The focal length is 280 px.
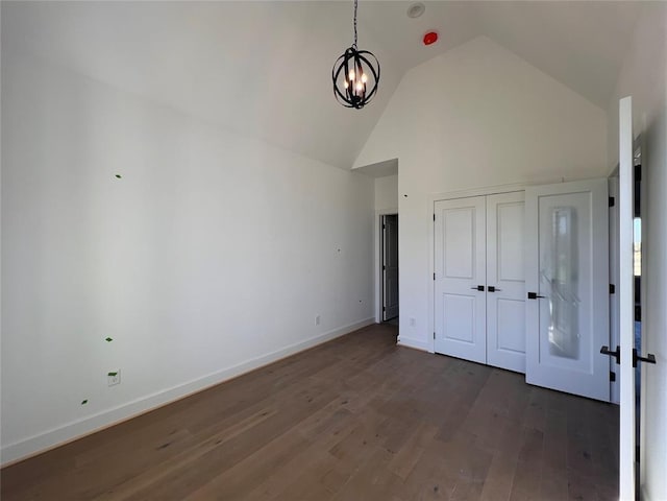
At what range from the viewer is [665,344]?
131 centimetres

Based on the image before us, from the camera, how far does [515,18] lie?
2629 millimetres

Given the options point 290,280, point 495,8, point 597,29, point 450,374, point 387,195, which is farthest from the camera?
point 387,195

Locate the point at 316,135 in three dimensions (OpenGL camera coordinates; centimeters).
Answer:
(-26, 171, -413)

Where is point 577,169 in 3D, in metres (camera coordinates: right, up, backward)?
(2.67, 0.88, -3.04)

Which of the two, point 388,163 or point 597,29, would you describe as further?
point 388,163

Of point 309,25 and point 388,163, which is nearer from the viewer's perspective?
point 309,25

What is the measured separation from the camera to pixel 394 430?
235 cm

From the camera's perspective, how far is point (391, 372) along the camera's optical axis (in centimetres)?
346

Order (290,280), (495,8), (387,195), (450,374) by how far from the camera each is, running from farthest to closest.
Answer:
(387,195) → (290,280) → (450,374) → (495,8)

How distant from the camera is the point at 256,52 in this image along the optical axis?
2.87 metres

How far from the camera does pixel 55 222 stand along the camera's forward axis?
2.22 meters

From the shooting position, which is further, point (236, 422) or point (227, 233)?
point (227, 233)

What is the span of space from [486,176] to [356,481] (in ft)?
11.7

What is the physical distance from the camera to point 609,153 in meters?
2.81

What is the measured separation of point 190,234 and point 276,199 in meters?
1.28

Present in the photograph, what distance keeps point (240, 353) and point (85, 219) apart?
6.93 ft

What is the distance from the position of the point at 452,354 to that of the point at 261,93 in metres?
4.17

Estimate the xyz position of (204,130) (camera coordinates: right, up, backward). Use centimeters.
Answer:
(-144, 134, -313)

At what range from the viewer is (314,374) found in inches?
135

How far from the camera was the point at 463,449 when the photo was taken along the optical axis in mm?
2131

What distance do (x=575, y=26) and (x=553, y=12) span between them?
201 mm

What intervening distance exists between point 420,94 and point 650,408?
4186 millimetres
